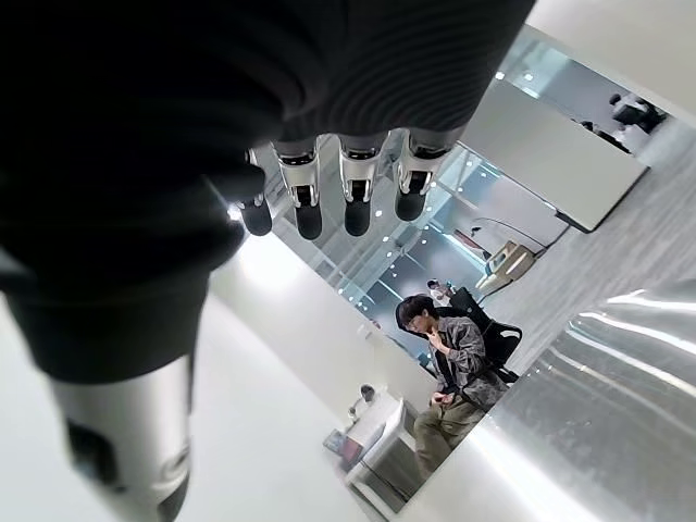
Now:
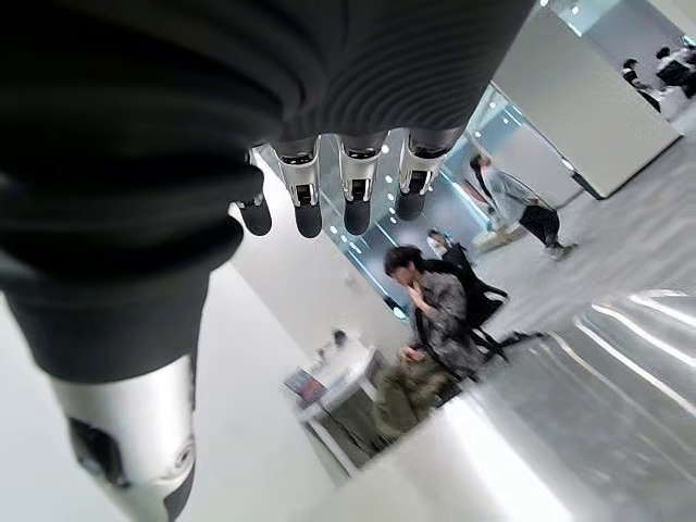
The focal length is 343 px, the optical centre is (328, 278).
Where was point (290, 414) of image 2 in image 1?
[335, 477]
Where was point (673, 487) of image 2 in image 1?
[631, 395]
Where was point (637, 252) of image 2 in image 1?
[632, 275]
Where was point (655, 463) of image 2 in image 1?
[621, 388]
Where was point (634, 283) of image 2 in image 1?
hidden
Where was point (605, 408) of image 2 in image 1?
[593, 371]
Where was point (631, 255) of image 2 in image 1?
[627, 278]
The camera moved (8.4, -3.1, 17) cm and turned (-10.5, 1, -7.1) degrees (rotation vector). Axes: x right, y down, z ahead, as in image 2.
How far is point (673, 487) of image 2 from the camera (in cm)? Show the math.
Match in image 1: (631, 395)
Lens distortion: too large to triangulate
Depth ~ 18.7 cm
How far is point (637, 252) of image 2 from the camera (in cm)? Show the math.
Match in image 1: (632, 275)
Lens distortion: small
Without the rotation = (632, 275) rotated by (10.5, -1, 7.1) degrees = (626, 249)
Disparity in x = 626 - 637 = -11 px
Pixels from centre = 626 - 328 = 298 px
Depth = (focal length * move right - pixels from centre * move ahead) / disparity = (343 * 8.4 - 298 * 17) / (-11) = (2881.2 - 5066) / (-11) = -2184.8 / (-11) = 198.6 cm
